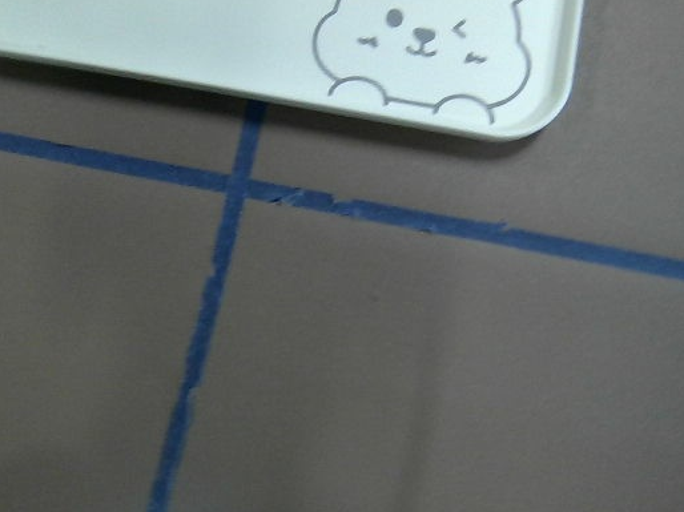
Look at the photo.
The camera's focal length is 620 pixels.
Seen from the camera, the surface at (371,418) lies at a depth of 29cm.
Along the camera's viewing axis, the surface at (566,479) is 29cm out.
The scene depth at the surface at (345,343) is 30cm.
Relative to the camera, the surface at (257,125) sits at a depth of 32cm.
From the lens, the surface at (120,250) is about 30cm away.
The estimated depth of the surface at (471,460) from the camera is 29cm.
The z-distance from the camera to the surface at (294,56) is 32cm.
